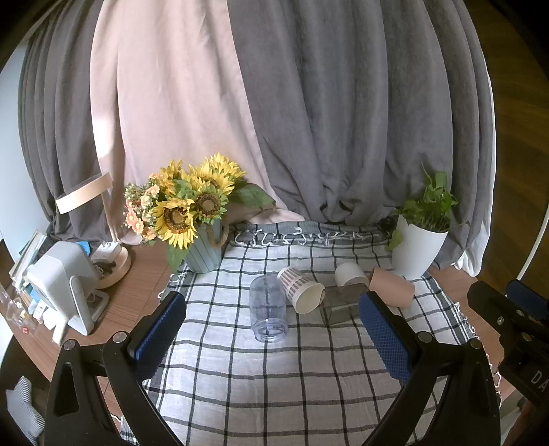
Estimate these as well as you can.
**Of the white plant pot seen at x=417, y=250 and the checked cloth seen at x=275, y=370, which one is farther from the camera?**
The white plant pot.

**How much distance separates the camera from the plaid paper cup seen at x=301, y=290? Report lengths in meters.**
0.378 meters.

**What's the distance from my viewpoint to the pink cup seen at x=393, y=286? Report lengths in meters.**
0.372 meters.

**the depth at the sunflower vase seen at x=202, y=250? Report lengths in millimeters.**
462 millimeters.

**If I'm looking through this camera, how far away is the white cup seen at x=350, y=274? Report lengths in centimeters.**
40.4 centimeters.

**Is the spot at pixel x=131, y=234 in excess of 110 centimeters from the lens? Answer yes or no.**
No.

